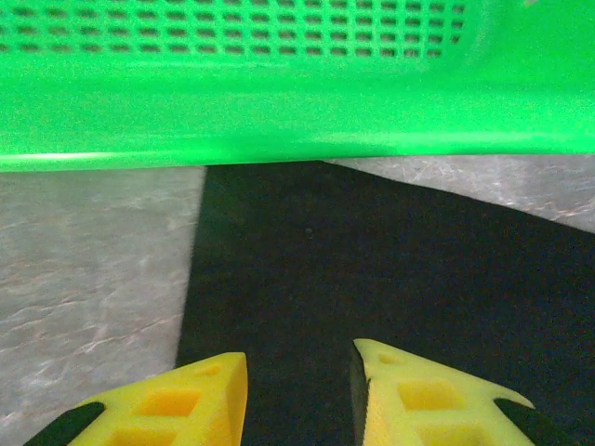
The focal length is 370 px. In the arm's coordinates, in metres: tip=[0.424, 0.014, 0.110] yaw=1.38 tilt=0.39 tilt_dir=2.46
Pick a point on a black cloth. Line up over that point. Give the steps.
Black cloth: at (319, 255)
Where the gripper would land: (265, 277)
Error right in the image ≈ 0.027 m
Error up in the image ≈ 0.009 m
Image right, in the arm's axes = (cos(yaw), sin(yaw)) = (cos(1.38), sin(1.38)) = (0.190, 0.982)
Image up, in the arm's axes = (-sin(yaw), cos(yaw)) = (-0.982, 0.190)
Move = error right × image right + error up × image up = 0.027 × (0.190, 0.982) + 0.009 × (-0.982, 0.190) = (-0.004, 0.028) m
Target = tip + move = (0.424, 0.014) + (-0.004, 0.028) = (0.420, 0.042) m
Distance to move = √((-0.004)² + 0.028²) = 0.028 m
Lined up already (within 0.02 m)? 0.028 ≥ 0.02, so no
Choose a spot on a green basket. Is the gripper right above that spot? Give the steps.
Green basket: at (114, 83)
Where the gripper would land: (265, 277)
Error right in the image ≈ -0.062 m
Error up in the image ≈ 0.089 m
Image right, in the arm's axes = (cos(yaw), sin(yaw)) = (cos(1.38), sin(1.38)) = (0.190, 0.982)
Image up, in the arm's axes = (-sin(yaw), cos(yaw)) = (-0.982, 0.190)
Move = error right × image right + error up × image up = -0.062 × (0.190, 0.982) + 0.089 × (-0.982, 0.190) = (-0.099, -0.044) m
Target = tip + move = (0.424, 0.014) + (-0.099, -0.044) = (0.325, -0.030) m
Distance to move = √((-0.099)² + (-0.044)²) = 0.108 m
Lined up (within 0.02 m)? 0.108 ≥ 0.02, so no
